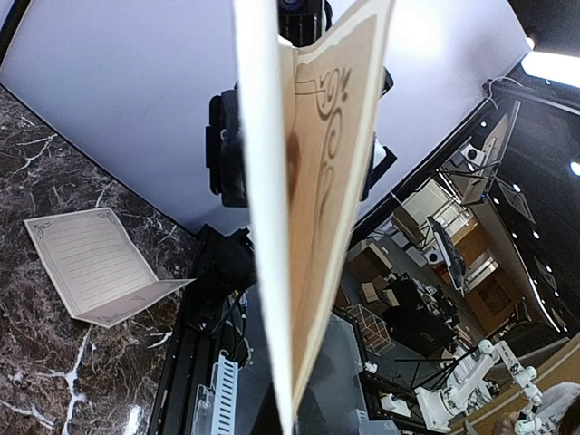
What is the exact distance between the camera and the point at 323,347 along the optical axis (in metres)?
0.712

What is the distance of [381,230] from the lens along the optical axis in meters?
0.743

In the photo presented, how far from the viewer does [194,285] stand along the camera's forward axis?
546mm

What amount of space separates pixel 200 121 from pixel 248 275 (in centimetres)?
34.1

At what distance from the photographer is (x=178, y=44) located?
1.766 feet

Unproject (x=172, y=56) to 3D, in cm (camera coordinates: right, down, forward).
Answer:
(-22.3, -33.0, 54.9)

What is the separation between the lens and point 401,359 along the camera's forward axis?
2889 mm

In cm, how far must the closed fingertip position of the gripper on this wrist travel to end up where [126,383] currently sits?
34.4

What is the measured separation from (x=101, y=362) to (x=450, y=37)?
86.3 cm

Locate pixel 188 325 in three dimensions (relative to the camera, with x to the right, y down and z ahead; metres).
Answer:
(-0.153, 0.174, 0.470)

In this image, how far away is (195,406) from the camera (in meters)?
0.368

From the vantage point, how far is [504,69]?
56.2 cm

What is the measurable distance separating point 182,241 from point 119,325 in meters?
0.271

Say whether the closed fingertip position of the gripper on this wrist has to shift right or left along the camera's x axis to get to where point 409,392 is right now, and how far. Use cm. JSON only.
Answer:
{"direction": "right", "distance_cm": 3.4}

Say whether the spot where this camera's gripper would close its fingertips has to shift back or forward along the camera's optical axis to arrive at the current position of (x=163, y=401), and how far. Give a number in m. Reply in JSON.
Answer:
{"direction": "back", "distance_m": 0.021}

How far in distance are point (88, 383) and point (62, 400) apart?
4.2cm

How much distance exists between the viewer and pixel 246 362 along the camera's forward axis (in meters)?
0.508

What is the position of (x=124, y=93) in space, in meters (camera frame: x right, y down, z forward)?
(-0.340, -0.269, 0.576)

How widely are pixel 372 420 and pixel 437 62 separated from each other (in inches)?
32.48

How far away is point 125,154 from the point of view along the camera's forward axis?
639mm

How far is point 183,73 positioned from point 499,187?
5601 millimetres

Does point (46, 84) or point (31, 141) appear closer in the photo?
point (31, 141)

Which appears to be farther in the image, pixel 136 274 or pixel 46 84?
pixel 46 84

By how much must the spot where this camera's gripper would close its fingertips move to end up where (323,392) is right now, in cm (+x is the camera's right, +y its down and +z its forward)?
(8.5, 31.3, 49.0)

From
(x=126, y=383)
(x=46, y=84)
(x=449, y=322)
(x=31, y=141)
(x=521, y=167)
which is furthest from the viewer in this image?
(x=521, y=167)

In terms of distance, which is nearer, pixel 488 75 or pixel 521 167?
pixel 488 75

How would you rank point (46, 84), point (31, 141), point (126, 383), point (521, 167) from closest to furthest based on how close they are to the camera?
1. point (126, 383)
2. point (31, 141)
3. point (46, 84)
4. point (521, 167)
